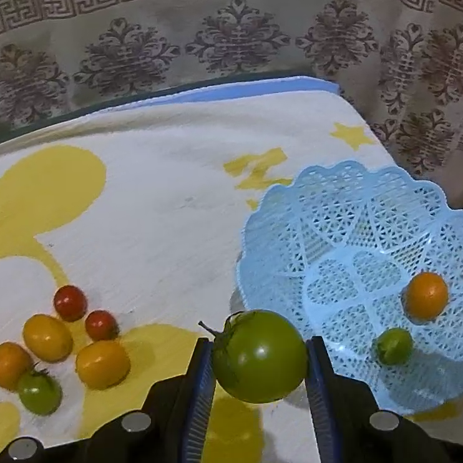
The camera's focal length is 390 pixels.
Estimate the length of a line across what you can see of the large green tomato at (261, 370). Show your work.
True size ≈ 3.0 cm
Edge pixels: (247, 310), (269, 403)
Size in the image = √((269 − 247)² + (403 − 310)²) = 96 px
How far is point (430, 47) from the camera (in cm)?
48.9
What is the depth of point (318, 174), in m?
0.321
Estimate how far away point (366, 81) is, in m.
0.555
